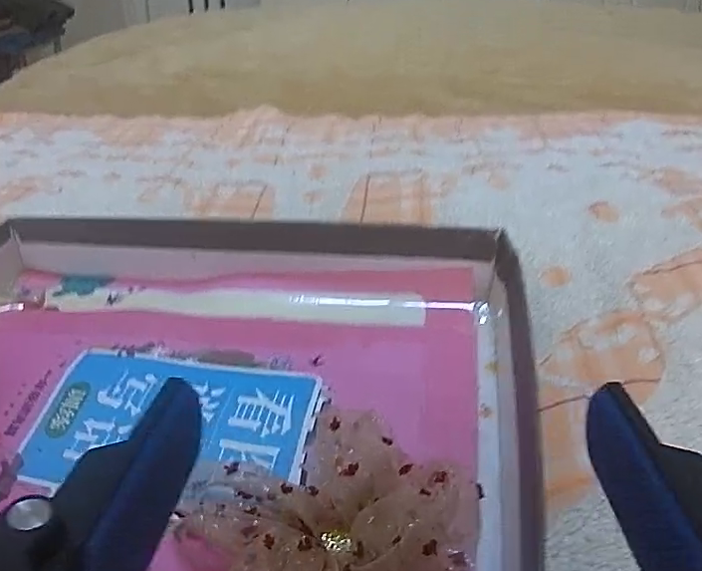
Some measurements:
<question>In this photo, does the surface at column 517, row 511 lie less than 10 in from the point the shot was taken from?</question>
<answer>Yes.</answer>
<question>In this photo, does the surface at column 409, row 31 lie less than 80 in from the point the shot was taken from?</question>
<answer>Yes.</answer>
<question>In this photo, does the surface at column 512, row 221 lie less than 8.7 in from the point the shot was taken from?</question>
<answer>No.</answer>
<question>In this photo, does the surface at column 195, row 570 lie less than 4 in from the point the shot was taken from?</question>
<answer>No.</answer>
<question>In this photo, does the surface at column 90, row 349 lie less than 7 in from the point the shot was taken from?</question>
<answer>No.</answer>
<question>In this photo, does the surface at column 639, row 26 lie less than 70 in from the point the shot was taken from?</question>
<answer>Yes.</answer>
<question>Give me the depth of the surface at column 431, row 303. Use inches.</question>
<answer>~12.1 in.</answer>
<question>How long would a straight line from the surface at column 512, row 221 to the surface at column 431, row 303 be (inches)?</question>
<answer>~3.7 in.</answer>
